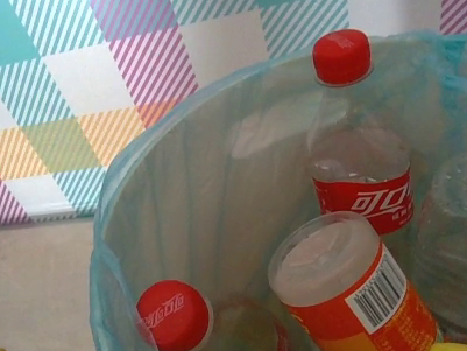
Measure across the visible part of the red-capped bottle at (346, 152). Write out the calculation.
Real size ≈ 6.1 cm
Opposite edges: (308, 154), (409, 150)
Apparent size = √((409 − 308)² + (154 − 150)²) = 101 px
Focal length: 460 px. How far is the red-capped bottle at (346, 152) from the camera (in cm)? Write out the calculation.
Depth = focal length × real size ÷ apparent size = 460 × 6.1 ÷ 101 = 27.8 cm
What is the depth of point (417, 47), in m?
0.26
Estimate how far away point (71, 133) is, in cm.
61.9
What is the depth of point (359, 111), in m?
0.27
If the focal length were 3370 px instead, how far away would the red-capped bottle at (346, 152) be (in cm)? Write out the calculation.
Depth = focal length × real size ÷ apparent size = 3370 × 6.1 ÷ 101 = 203.5 cm
